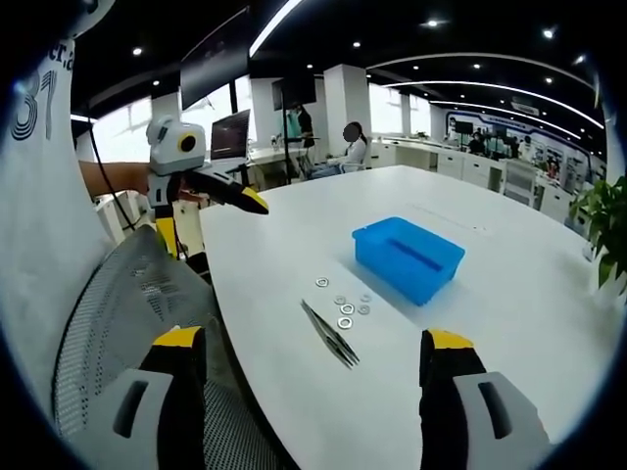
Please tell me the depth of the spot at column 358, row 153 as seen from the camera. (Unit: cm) The range from the camera to the spot at column 358, row 153 is 226.3 centimeters.
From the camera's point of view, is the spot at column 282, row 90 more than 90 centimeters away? Yes
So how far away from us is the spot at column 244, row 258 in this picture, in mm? The estimated depth of the spot at column 244, row 258 from the camera is 397 millimeters.
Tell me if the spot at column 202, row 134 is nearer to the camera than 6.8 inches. No
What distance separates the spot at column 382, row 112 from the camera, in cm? The distance between the lens and the spot at column 382, row 112 is 452.6 centimeters.
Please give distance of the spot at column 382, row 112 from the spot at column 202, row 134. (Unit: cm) Measured point to point, the spot at column 382, row 112 and the spot at column 202, row 134 are 572.1 centimeters apart.
